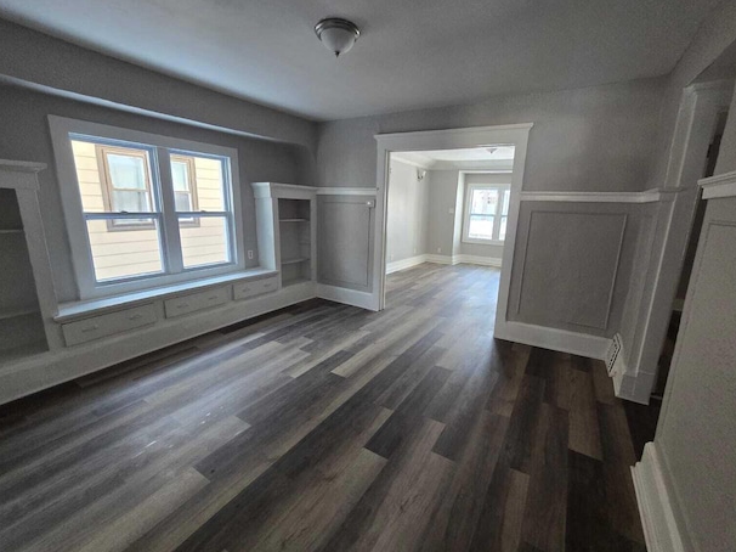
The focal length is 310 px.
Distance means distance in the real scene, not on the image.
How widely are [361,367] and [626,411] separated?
206 centimetres

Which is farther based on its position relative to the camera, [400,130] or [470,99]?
[400,130]

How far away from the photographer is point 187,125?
342cm

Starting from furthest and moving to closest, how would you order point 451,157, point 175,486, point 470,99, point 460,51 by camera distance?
point 451,157 > point 470,99 > point 460,51 > point 175,486

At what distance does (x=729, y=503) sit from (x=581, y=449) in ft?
3.40

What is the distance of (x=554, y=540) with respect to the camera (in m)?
1.38

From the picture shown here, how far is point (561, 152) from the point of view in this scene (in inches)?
116

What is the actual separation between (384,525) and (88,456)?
1.74 m

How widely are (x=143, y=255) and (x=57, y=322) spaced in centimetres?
103

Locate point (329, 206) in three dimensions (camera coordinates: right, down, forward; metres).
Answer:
(-0.55, -1.02, 4.60)

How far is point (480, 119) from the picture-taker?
10.8ft

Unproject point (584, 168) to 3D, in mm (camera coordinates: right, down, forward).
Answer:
(2007, -992, 2872)

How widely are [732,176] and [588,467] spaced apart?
63.1 inches

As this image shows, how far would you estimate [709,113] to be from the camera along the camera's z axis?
1966 mm

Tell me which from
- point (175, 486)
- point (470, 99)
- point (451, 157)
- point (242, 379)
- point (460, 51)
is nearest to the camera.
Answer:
point (175, 486)

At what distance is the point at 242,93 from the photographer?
3.26 metres

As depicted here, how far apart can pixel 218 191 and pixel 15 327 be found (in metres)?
2.24

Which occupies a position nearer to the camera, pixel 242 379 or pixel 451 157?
pixel 242 379

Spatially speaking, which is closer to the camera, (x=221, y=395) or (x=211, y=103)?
(x=221, y=395)

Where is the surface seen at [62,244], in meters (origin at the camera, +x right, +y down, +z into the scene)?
(-2.61, -0.26, 2.75)

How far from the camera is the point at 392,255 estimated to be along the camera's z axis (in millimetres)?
7034

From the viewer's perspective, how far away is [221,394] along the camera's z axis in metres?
2.43

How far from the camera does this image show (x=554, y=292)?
318cm
